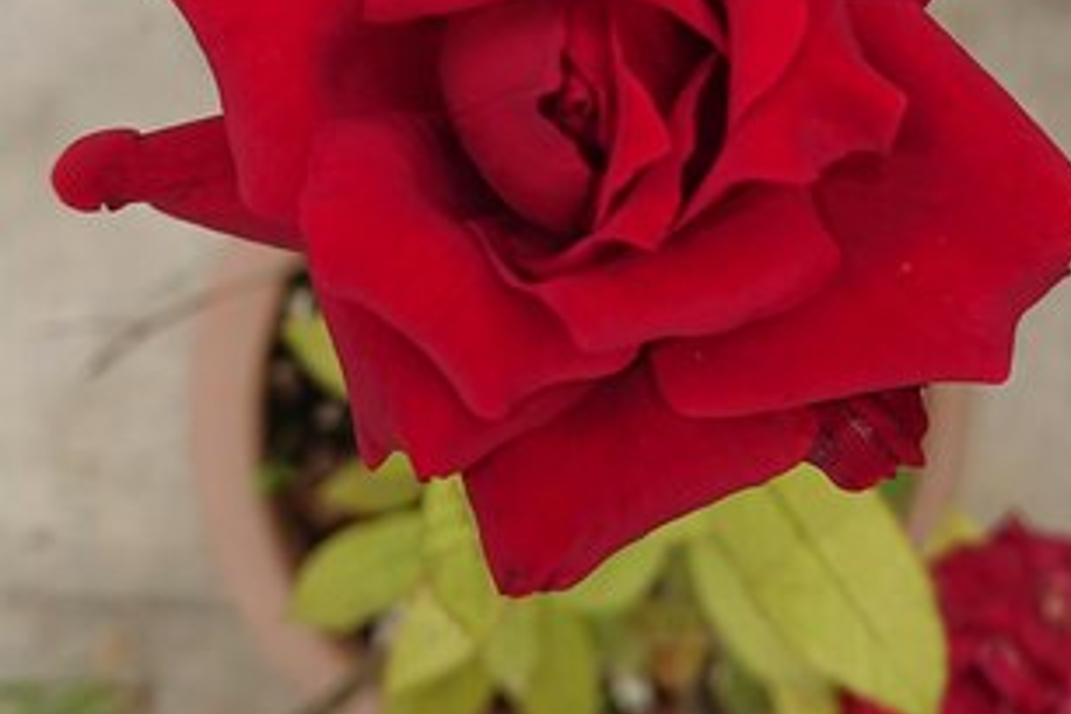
Q: Camera-wise, the red rose @ (624, 68) or the green leaf @ (841, 589), which is closer? Use a full sentence.
A: In this photo, of the red rose @ (624, 68) and the green leaf @ (841, 589), the one closer to the camera is the red rose.
